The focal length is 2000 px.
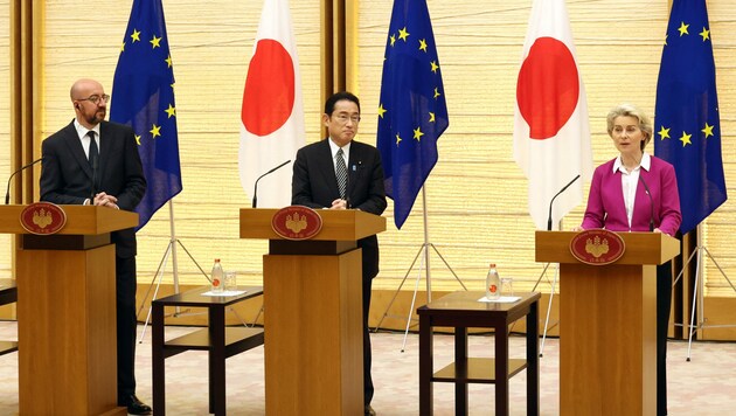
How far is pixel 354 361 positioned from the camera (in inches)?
358

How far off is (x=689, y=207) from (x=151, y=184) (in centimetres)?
376

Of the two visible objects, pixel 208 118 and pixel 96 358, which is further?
pixel 208 118

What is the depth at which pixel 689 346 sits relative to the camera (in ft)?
41.6

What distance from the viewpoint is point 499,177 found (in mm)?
14424

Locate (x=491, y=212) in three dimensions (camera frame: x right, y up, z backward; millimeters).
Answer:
(893, -30, -14465)

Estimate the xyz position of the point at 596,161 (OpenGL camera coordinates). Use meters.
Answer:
(1.61, 0.33, -14.10)

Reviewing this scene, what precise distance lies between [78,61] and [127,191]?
230 inches

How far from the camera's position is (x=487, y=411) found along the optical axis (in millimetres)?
10222

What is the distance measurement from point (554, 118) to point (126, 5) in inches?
164

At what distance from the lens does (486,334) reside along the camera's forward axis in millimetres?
14424

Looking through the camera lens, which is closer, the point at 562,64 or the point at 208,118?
the point at 562,64

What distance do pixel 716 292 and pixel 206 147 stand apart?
407 centimetres

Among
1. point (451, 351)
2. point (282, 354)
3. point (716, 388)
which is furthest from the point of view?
point (451, 351)

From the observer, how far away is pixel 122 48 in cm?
1384

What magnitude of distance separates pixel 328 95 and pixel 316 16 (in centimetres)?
60

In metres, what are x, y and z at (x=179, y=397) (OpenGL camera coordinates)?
(-1.02, -1.03, -10.82)

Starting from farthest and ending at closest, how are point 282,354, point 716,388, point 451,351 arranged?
point 451,351 → point 716,388 → point 282,354

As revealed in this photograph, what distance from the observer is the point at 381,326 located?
14.8 m

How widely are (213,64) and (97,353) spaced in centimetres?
626

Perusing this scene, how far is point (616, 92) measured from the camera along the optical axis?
45.9ft

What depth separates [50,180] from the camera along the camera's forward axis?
9826 millimetres

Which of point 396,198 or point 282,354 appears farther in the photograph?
point 396,198
